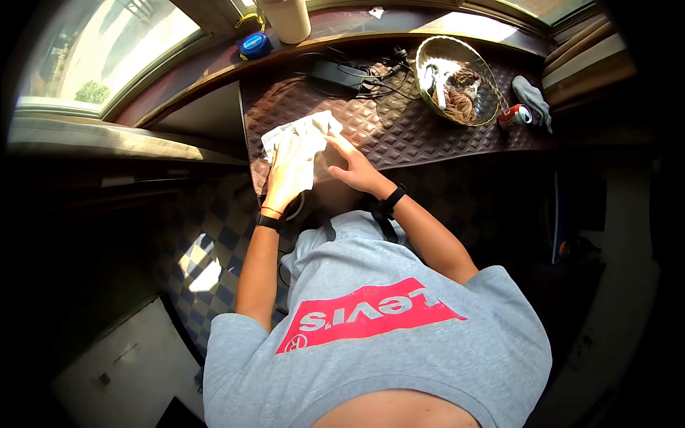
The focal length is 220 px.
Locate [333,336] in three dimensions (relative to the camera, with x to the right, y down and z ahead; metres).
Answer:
(-0.001, 0.151, 0.232)

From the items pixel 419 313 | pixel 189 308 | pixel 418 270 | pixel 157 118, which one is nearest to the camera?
pixel 419 313

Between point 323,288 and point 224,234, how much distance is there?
1443 millimetres

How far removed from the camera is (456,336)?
18.1cm

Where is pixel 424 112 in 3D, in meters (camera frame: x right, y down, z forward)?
(0.239, -0.262, 0.506)

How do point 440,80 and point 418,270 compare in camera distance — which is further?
point 440,80

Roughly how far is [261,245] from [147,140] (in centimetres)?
45.5

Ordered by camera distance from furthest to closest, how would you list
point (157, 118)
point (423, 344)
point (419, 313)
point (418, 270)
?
point (157, 118) → point (418, 270) → point (419, 313) → point (423, 344)

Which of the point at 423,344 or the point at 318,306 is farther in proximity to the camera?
the point at 318,306

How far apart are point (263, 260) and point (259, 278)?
39mm

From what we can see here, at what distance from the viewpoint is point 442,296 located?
280mm

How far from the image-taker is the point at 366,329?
0.761 feet

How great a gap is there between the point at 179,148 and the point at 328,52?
54.9 cm

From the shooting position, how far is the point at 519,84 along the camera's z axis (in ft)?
1.351

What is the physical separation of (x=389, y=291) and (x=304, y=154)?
364 millimetres

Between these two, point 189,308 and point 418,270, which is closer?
point 418,270

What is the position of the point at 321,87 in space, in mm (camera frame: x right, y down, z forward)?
(-33, -319, 498)

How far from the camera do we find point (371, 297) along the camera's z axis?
287 millimetres

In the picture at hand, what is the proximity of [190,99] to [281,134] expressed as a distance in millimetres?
316

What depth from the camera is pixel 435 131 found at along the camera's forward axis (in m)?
0.515

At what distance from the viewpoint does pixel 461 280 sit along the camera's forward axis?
0.355 meters

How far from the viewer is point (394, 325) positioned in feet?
0.738

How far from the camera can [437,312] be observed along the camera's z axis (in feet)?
0.737
